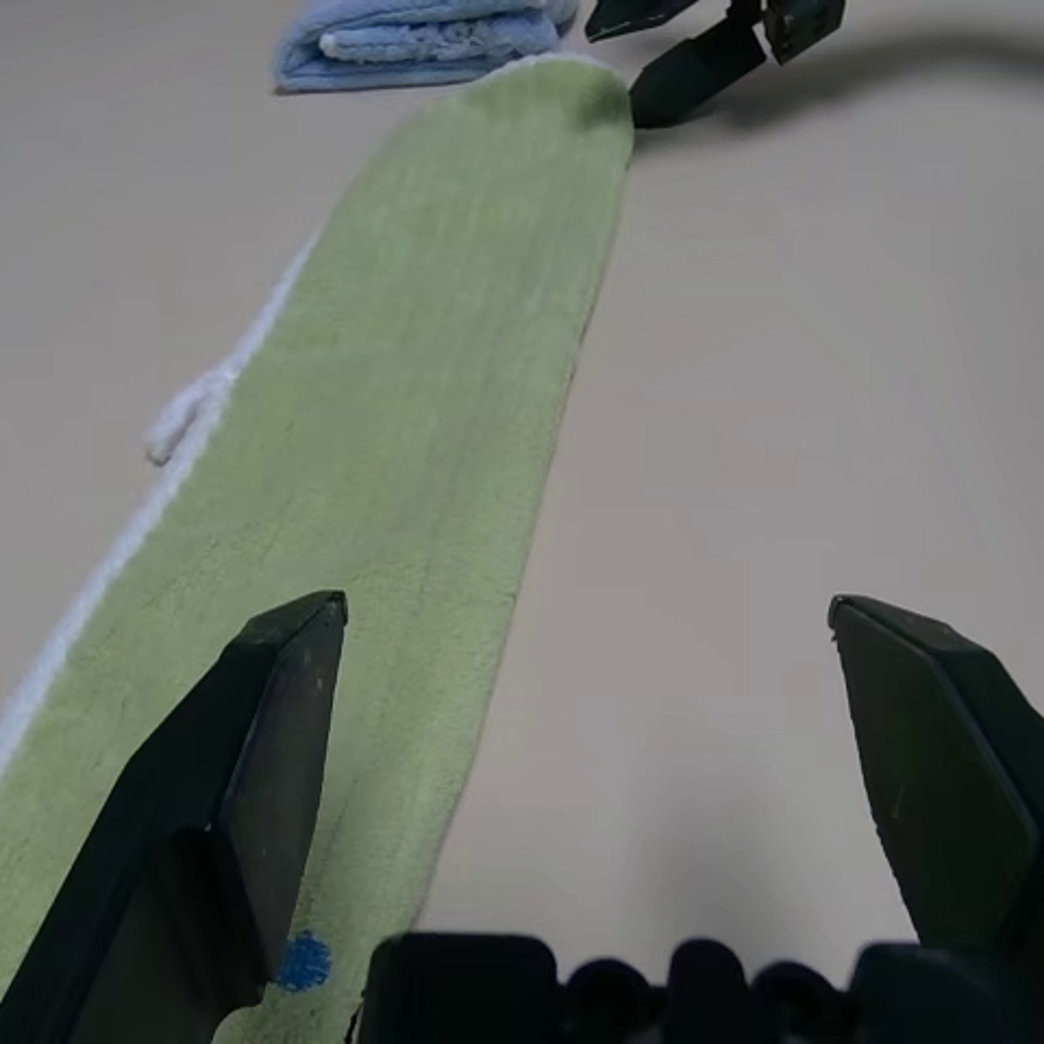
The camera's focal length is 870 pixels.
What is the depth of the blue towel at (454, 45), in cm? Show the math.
Actual span ≈ 16.1 cm
Endpoints: (279, 45), (557, 45)
Span in the image = 557 - 279 = 278 px
Distance from the camera = focal length * actual span / span in the image = 870 * 16.1 / 278 = 50.4 cm
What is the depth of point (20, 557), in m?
0.278
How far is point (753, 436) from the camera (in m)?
0.278
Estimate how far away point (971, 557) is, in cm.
23.8
